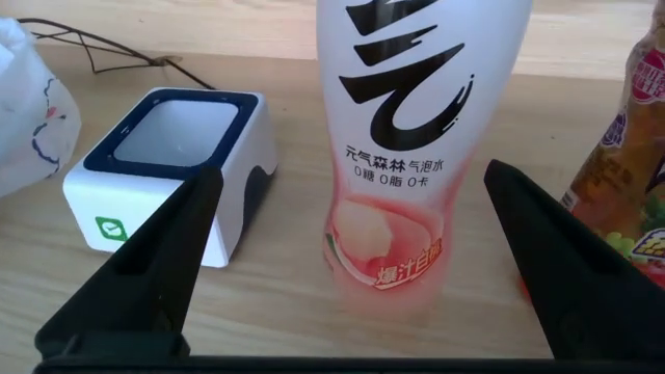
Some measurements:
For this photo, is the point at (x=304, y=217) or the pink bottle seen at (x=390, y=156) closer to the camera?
pink bottle seen at (x=390, y=156)
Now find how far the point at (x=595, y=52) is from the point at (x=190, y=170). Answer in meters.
0.46
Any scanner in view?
yes
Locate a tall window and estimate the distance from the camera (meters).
not in view
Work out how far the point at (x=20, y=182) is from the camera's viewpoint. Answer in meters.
0.26
